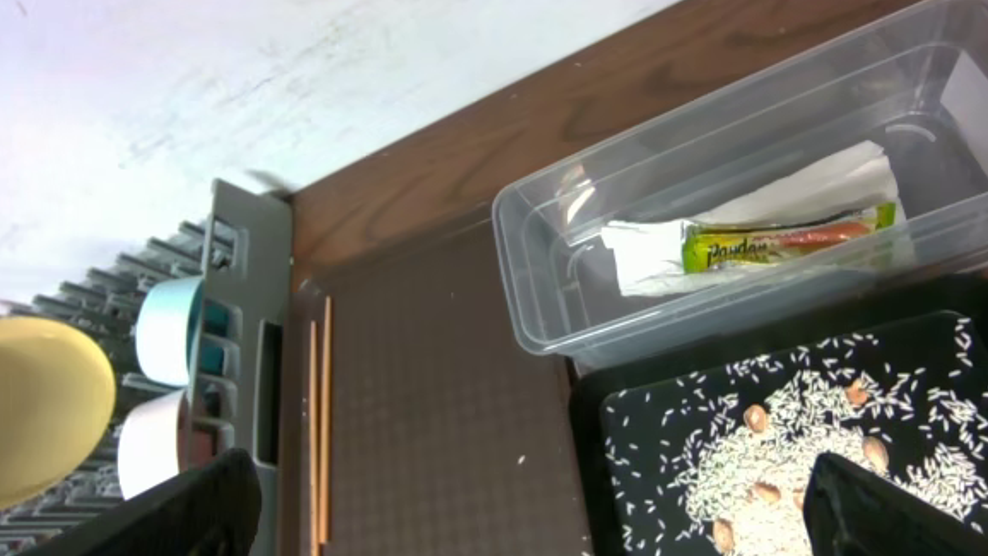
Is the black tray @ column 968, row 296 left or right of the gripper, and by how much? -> right: 27.0 cm
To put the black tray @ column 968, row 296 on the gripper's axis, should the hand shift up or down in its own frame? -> down
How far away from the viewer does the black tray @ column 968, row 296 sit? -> 33.6 cm
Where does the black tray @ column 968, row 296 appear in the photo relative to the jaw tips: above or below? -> above
